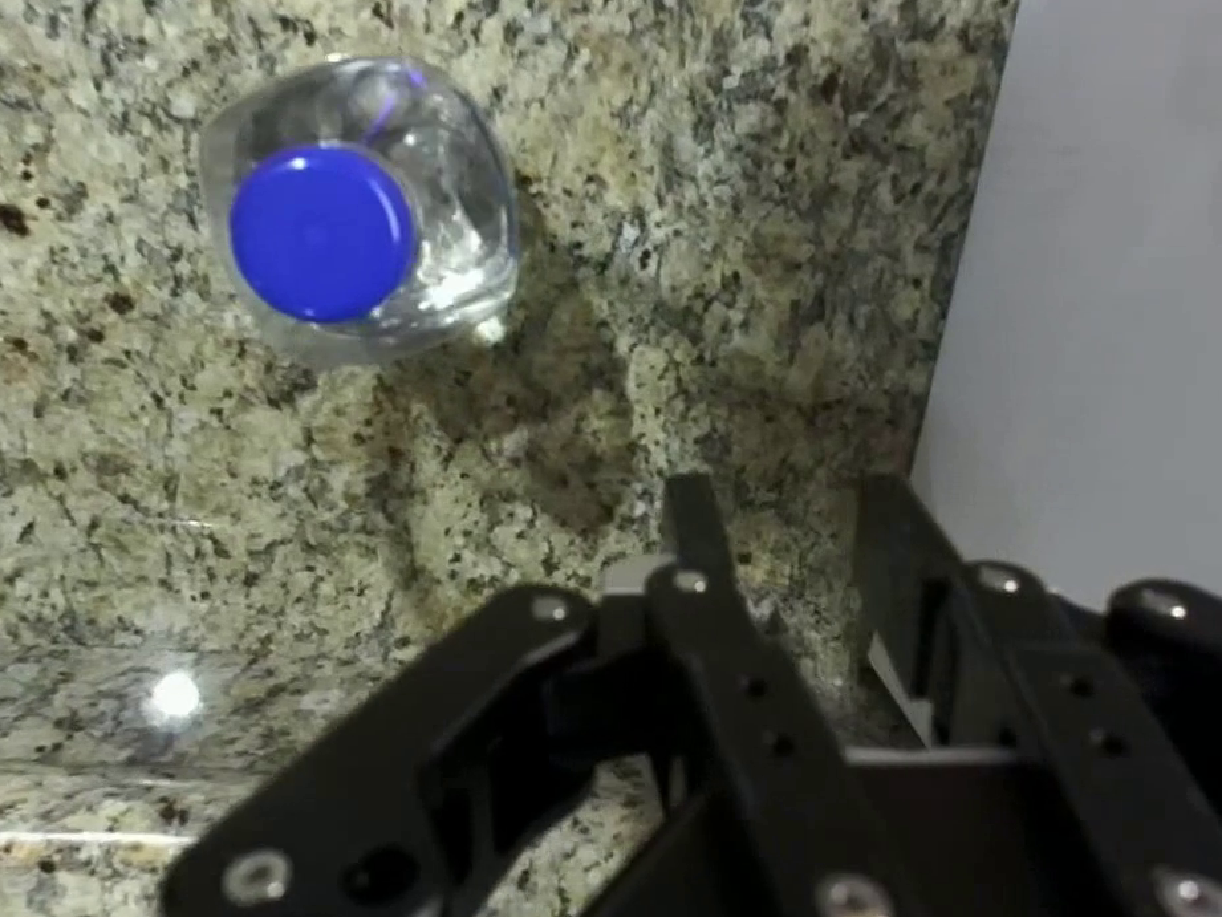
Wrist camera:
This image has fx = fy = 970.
The blue cap has a width of 3.0cm.
The segment joining the bottle located at (356, 174) and the blue cap located at (321, 214) has a length of 0.9cm.
